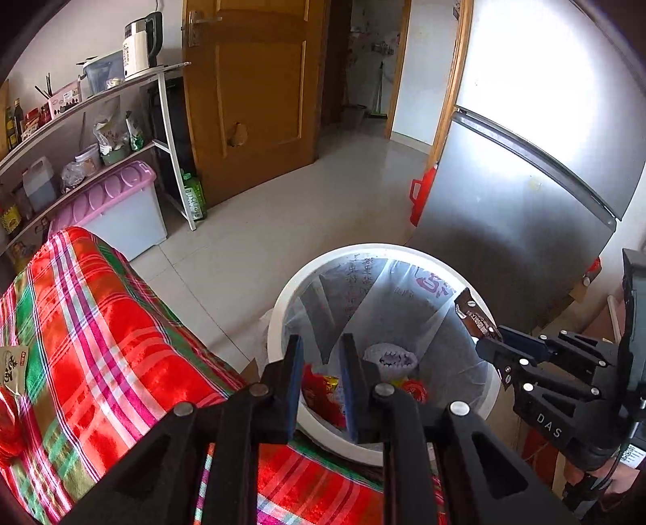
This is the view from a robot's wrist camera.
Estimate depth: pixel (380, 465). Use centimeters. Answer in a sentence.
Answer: The camera is 14 cm from pixel (380, 465).
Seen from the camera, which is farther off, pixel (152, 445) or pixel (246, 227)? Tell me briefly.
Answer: Farther: pixel (246, 227)
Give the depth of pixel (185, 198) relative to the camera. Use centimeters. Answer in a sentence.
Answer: It's roughly 87 cm from the lens.
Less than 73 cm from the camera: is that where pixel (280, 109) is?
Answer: No.
